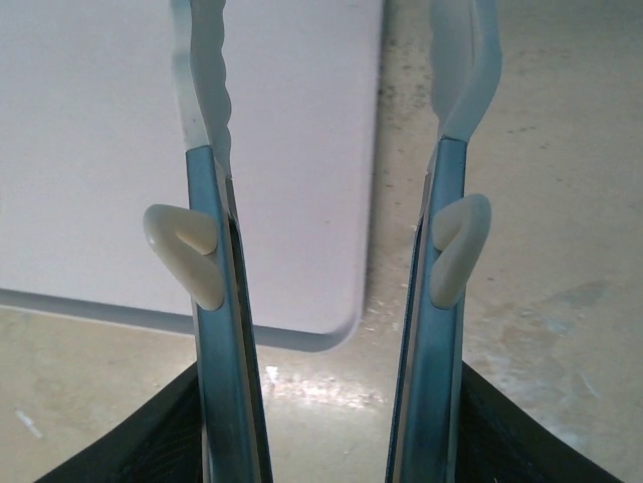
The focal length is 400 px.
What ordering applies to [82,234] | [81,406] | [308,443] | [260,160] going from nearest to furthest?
[260,160] < [308,443] < [82,234] < [81,406]

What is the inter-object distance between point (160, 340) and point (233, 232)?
0.250 meters

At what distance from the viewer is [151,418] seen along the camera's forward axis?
0.064 m

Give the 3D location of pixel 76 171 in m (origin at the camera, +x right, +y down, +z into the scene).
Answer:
(-0.184, -0.051, 0.294)

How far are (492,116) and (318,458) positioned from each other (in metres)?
0.253

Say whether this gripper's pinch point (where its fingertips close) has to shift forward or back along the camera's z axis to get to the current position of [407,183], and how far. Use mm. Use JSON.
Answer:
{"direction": "forward", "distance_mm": 143}

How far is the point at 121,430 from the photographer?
61 millimetres

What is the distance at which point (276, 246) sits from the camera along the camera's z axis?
26.3cm

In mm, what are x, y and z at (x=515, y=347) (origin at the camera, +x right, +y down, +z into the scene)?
(117, 65, 236)

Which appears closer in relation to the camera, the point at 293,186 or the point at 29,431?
the point at 293,186

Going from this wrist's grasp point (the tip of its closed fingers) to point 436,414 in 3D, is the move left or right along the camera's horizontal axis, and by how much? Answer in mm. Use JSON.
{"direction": "right", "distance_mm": 19}

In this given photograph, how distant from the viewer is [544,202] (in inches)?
8.75

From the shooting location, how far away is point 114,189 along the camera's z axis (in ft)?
0.947

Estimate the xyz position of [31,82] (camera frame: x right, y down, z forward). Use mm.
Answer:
(-218, -118, 293)

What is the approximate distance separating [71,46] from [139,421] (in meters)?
0.312

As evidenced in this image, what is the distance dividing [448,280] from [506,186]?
0.180 meters

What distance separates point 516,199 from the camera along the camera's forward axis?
0.225 meters

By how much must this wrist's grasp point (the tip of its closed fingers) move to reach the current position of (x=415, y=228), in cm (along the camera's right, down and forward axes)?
(5.6, -3.9, 14.5)

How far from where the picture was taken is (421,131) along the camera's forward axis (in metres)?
0.233

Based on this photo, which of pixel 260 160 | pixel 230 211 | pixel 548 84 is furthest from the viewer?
pixel 260 160

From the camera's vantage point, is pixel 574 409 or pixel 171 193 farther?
pixel 171 193

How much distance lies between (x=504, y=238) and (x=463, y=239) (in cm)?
18.1

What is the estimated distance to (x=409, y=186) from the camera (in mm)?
238

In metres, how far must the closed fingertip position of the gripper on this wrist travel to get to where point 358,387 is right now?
0.183

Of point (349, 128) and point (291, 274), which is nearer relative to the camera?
point (349, 128)

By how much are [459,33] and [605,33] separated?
16.4 cm

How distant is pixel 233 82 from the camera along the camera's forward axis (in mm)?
255
